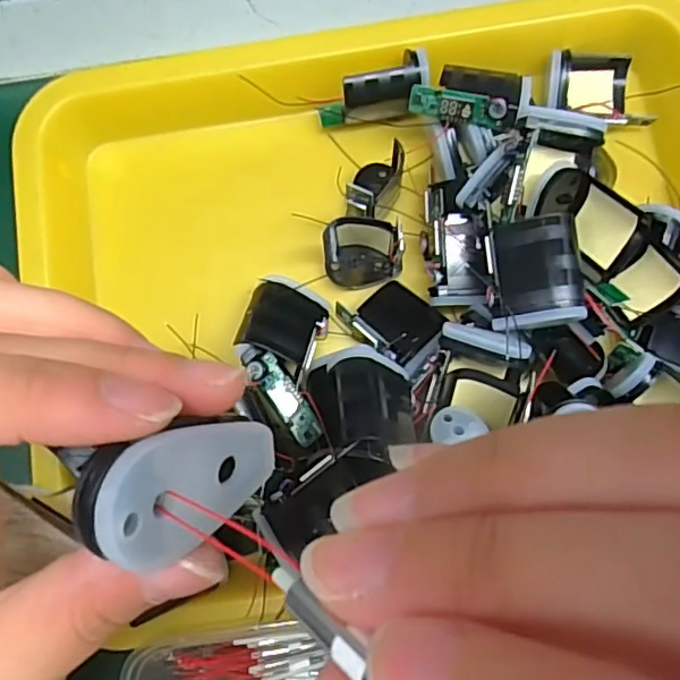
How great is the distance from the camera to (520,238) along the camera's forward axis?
0.818ft

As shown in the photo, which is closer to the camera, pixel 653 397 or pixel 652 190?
pixel 653 397

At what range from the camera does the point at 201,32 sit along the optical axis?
0.34 m

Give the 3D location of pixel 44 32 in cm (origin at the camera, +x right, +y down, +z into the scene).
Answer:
(-15.8, -16.4, 33.7)

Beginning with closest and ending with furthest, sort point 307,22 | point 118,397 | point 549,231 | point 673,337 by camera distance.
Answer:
point 118,397 → point 549,231 → point 673,337 → point 307,22

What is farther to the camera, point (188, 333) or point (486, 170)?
point (188, 333)

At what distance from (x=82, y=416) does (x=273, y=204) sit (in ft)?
0.79

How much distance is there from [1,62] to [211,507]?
0.33 metres

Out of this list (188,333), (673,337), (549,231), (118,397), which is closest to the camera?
(118,397)

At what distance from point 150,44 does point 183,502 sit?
0.31 metres

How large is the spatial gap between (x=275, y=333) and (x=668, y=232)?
0.17 m

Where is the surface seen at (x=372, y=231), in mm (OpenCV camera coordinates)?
(15, -51, 295)

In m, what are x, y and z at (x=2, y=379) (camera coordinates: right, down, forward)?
(-0.049, 0.006, 0.091)

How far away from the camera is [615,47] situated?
0.31 metres

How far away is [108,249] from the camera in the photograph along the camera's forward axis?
0.32 meters

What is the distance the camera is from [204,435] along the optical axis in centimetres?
10.9

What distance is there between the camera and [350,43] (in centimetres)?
30.2

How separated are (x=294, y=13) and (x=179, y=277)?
6.06 inches

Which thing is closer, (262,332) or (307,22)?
(262,332)

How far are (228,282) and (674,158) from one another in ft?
0.75

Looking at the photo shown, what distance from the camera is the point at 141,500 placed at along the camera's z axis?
9.9 centimetres

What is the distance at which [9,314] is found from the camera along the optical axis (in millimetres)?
129

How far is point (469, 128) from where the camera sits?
291 millimetres
